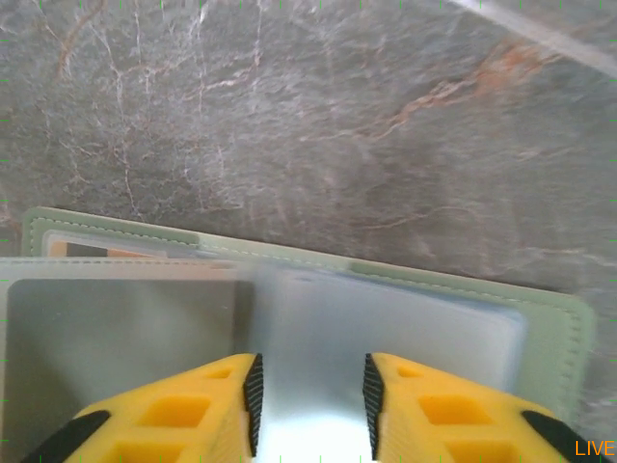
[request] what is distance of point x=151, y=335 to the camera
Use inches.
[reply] 3.7 inches
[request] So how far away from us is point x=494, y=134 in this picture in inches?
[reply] 3.6 inches
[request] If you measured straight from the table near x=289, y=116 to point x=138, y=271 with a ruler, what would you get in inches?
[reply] 2.2 inches
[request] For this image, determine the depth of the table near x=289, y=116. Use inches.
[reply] 4.0 inches
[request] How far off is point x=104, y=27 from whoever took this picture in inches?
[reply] 4.3 inches
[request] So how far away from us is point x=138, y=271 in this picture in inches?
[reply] 3.7 inches
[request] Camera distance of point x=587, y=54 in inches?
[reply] 3.4 inches
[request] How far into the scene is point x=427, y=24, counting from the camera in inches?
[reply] 3.6 inches
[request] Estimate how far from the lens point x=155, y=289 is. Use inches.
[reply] 3.7 inches
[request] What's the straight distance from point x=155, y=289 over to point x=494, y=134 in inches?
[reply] 3.6 inches
